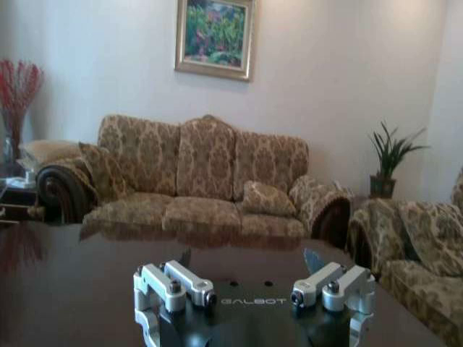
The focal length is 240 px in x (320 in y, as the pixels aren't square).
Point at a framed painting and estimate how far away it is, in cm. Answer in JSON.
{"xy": [214, 28], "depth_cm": 245.3}
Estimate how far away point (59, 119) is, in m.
2.402
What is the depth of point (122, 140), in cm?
219.3
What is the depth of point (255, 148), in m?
2.326
